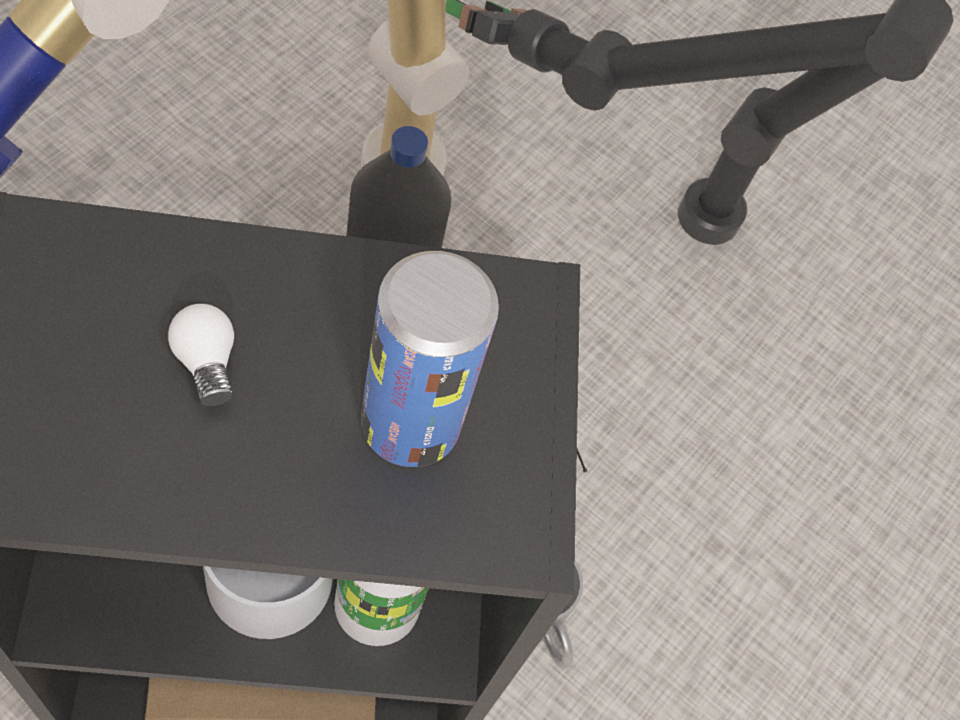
Which is further off, the spot at (823, 206) or the bulb at (204, 349)?

The spot at (823, 206)

What is the depth value of the can at (426, 356)? Give it in meters.

0.54 m

Work out which of the spot at (512, 3) and the spot at (728, 178) is closer to the camera.

The spot at (728, 178)

What depth would a depth sensor at the camera report for the spot at (389, 125)? Give it in meters.

1.29 m

Compared with the spot at (239, 700), is the spot at (750, 177) farther from the camera? True or false?

True

Would you say the spot at (527, 593) lies more than 1 m from where the camera is? True or false?

False

From the bulb at (204, 349), how far is the can at (426, 356)? Give it in meters.

0.15 m

